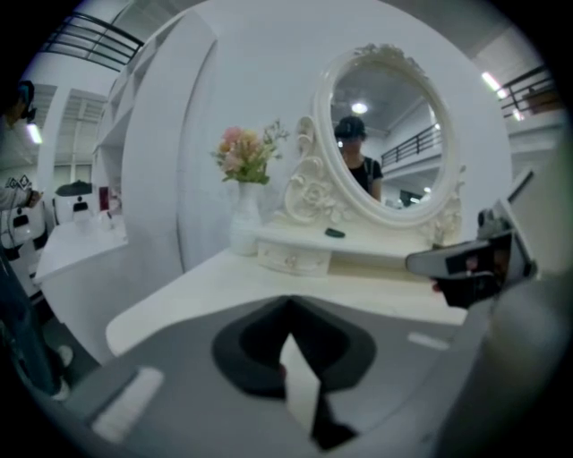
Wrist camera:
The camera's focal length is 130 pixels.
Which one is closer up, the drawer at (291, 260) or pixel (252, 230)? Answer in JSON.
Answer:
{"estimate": "drawer at (291, 260)"}
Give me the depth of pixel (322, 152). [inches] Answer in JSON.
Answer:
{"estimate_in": 13}
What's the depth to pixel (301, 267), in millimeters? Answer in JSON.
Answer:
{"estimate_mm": 292}
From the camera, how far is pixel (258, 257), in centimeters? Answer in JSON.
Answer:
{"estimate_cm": 32}
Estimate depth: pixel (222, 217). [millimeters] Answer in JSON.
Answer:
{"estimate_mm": 484}
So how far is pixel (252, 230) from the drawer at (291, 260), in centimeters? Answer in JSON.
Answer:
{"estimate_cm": 13}
